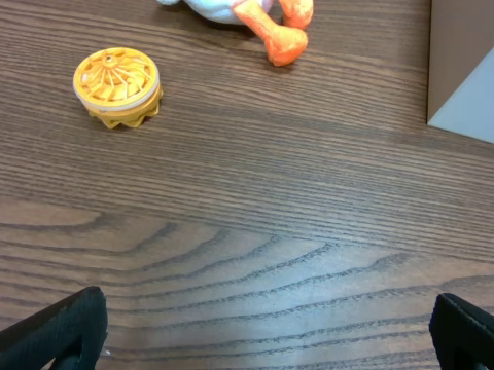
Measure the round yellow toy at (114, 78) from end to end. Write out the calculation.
Actual size ≈ 5.0 cm
Opposite edges: (97, 51), (142, 120)
Size in the image = √((142 − 97)² + (120 − 51)²) = 82 px
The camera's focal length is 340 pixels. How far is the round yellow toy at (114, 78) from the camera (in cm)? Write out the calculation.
Distance = focal length × actual size ÷ size in the image = 340 × 5.0 ÷ 82 = 20.7 cm
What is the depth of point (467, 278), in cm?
20.2
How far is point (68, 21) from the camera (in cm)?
25.7
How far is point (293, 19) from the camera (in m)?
0.255
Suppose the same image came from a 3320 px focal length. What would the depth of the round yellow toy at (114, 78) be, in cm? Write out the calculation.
Distance = focal length × actual size ÷ size in the image = 3320 × 5.0 ÷ 82 = 202.4 cm
